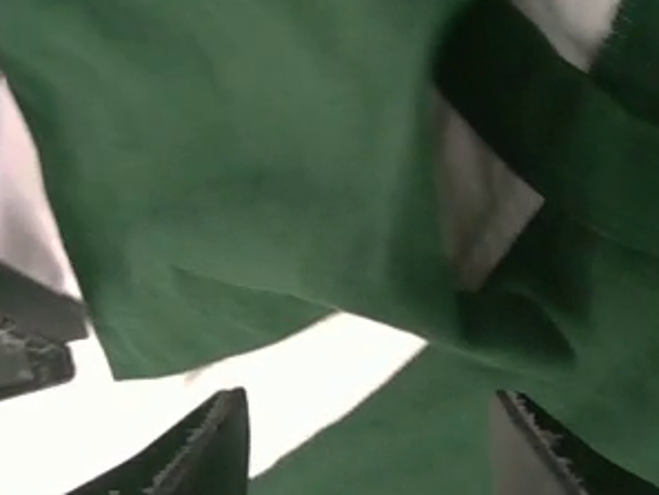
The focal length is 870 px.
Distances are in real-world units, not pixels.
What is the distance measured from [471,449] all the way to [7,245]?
0.693ft

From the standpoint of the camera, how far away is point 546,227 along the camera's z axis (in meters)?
0.19

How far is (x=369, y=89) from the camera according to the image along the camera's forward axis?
0.18 m

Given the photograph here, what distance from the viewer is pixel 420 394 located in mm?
223

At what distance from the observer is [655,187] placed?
0.529 feet

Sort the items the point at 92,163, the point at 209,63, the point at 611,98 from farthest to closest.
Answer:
the point at 92,163 > the point at 209,63 > the point at 611,98

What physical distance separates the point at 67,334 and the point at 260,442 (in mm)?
82

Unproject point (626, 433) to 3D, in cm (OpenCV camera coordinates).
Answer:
(6.4, 4.0, 18.3)

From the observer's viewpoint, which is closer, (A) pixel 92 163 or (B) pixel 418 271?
(B) pixel 418 271

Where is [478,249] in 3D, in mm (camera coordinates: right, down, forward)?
(35, 1, 201)

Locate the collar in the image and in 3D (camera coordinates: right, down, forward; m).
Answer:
(540, 149), at (0.044, -0.020, 0.182)

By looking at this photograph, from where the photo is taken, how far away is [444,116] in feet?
0.65

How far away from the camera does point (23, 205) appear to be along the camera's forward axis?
0.33m

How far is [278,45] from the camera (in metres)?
0.20

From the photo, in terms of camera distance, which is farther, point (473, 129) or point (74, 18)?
point (74, 18)

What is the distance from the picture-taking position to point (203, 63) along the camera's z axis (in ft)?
0.75

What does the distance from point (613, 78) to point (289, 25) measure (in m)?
0.07

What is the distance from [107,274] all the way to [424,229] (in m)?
0.14
